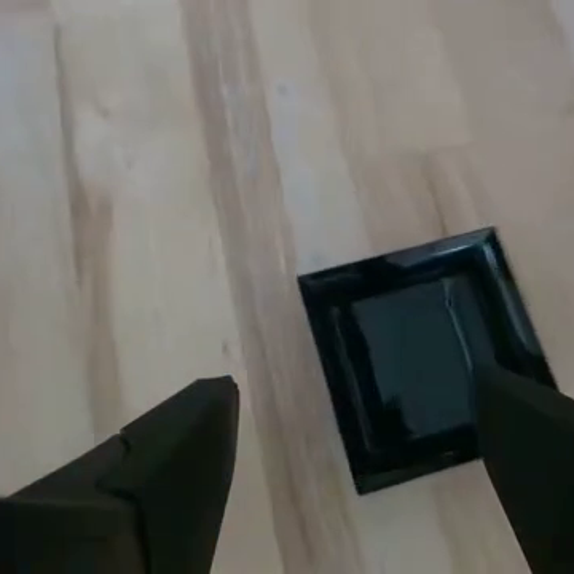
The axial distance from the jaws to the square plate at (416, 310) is 4.5 cm.
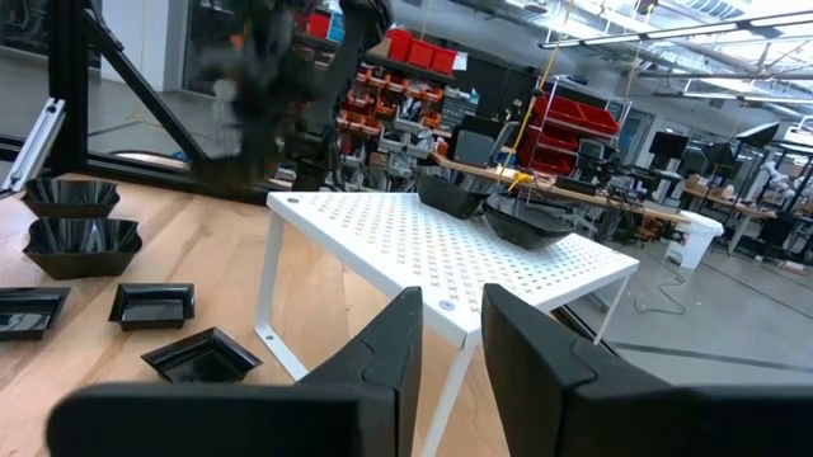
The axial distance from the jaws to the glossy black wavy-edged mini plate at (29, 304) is 18.9 cm.
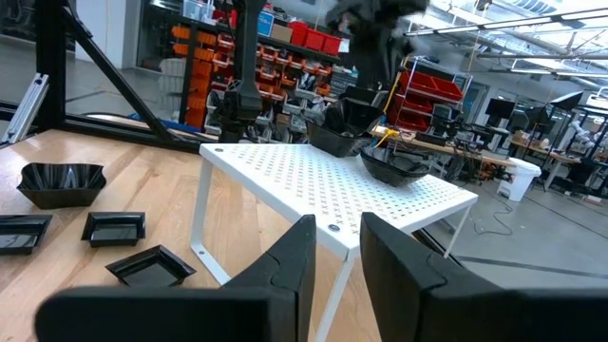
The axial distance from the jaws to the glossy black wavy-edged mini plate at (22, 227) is 18.9 cm.
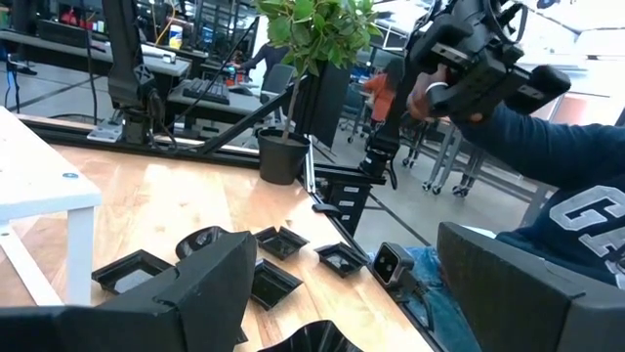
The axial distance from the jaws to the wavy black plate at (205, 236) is 24.7 cm.
